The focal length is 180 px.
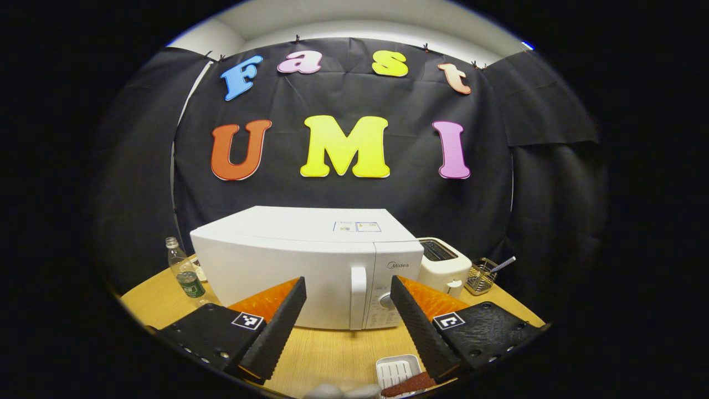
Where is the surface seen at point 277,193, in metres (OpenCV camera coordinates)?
(-0.289, -0.040, 0.636)

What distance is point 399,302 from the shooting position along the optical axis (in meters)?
0.12

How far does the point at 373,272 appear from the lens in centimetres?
22.4

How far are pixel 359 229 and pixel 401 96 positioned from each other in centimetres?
72.2

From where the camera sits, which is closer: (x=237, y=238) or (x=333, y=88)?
(x=237, y=238)

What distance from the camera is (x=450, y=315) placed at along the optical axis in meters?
0.07

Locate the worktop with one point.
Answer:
(332, 354)

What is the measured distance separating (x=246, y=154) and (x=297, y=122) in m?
0.25

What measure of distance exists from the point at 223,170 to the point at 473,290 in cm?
100.7

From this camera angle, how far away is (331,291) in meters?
0.23

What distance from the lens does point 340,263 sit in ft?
0.72

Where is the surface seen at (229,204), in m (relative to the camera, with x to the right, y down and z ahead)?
(-0.509, 0.009, 0.606)

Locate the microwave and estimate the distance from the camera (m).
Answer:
[299,266], 0.218 m

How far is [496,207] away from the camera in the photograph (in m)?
0.67

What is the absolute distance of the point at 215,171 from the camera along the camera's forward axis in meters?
0.58

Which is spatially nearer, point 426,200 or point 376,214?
point 376,214

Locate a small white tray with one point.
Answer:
(397, 370)

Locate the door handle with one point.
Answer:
(358,296)

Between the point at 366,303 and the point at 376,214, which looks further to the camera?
the point at 376,214

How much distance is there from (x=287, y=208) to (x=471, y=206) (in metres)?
0.74

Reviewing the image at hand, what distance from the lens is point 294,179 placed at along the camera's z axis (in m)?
0.64
